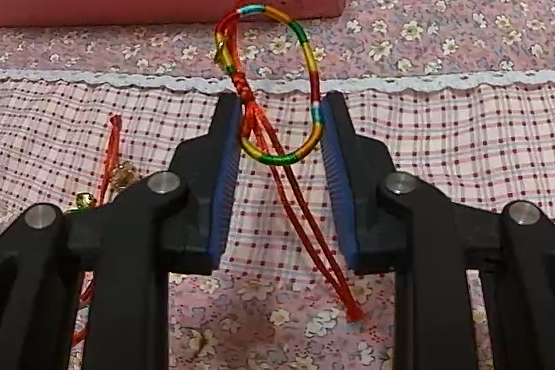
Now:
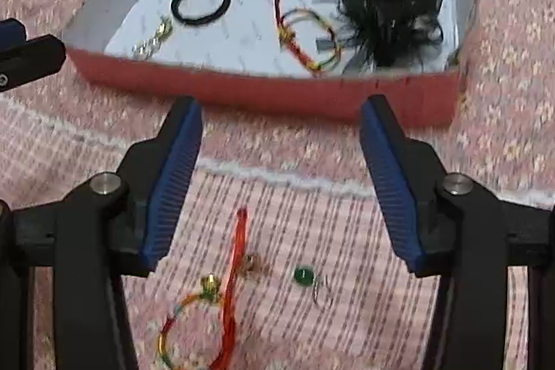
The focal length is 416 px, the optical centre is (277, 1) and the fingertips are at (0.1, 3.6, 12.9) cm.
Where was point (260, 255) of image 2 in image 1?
[133, 165]
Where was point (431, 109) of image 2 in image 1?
out of view
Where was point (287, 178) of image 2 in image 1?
[163, 81]
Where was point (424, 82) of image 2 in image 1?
out of view
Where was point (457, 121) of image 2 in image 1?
[347, 10]
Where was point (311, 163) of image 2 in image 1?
[187, 64]
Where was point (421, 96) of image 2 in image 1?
out of view
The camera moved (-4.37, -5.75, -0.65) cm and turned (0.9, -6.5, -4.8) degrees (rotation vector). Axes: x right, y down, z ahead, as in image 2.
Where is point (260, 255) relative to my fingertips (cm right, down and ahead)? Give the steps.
In image 1: (133, 165)
Lens distortion: too large to triangulate
Depth ≈ 18.5 cm
Right of the camera ≈ -0.9 cm
Down from the camera ≈ 13.1 cm
Offset = (right, down, depth) − fingertips = (-0.9, 13.1, 18.5) − (0.1, 3.6, 12.9) = (-1.0, 9.5, 5.6) cm
If I closed now, would that point be between the fingertips? no
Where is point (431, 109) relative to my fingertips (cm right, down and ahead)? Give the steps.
In image 1: out of view, so can't triangulate
Depth ≈ 20.9 cm
Right of the camera ≈ 8.3 cm
Down from the camera ≈ 5.9 cm
Offset = (right, down, depth) − fingertips = (8.3, 5.9, 20.9) − (0.1, 3.6, 12.9) = (8.2, 2.3, 8.0) cm
If I closed now, would that point be between the fingertips? no
